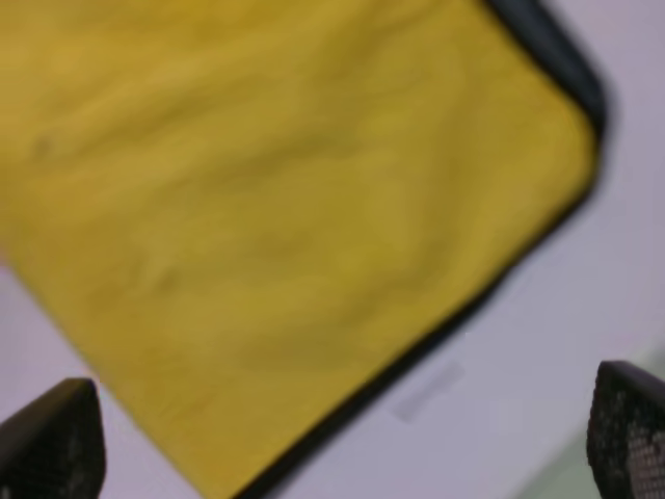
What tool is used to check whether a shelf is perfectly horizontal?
A spirit level.
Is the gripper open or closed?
It is open.
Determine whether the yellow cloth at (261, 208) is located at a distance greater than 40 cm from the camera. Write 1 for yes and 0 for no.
0
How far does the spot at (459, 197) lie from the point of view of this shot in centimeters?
30.8 cm from the camera.
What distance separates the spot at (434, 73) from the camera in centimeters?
The camera is 31.3 cm from the spot at (434, 73).
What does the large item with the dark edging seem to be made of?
It seems to be made of soft fabric.
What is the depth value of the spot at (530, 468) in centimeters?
30.9 cm.
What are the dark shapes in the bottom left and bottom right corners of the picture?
They look like the tips of the gripper's fingers.
